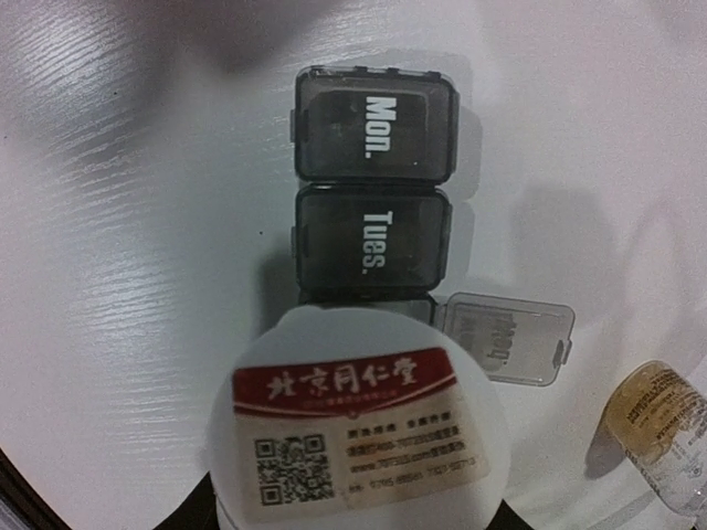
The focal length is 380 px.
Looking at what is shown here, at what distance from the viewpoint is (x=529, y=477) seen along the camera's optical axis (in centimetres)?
17.1

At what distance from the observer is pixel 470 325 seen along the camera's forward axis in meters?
0.102

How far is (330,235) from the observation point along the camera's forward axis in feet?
0.301

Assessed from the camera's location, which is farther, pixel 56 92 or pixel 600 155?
pixel 600 155

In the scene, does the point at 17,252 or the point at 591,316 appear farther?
the point at 591,316

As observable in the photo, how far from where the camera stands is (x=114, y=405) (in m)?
0.132

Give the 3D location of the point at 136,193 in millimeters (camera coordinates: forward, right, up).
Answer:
(104, -65, 22)

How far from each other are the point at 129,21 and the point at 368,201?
92mm

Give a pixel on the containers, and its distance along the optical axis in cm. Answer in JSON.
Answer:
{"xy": [373, 188], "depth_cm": 8.8}

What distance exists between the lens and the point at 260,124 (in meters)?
0.101

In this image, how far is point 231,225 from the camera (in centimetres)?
11.1

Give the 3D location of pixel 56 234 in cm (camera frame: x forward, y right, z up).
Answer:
(10.6, -10.0, 1.1)

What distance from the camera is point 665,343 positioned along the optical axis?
0.149m

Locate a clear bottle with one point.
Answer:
(661, 437)

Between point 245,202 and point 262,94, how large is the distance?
3.2cm

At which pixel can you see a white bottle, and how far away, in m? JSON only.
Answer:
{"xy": [356, 437], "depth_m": 0.059}

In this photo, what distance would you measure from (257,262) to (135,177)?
0.157 feet

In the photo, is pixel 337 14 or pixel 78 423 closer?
pixel 337 14

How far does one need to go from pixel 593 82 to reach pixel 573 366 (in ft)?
0.386

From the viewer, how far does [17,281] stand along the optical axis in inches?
4.32
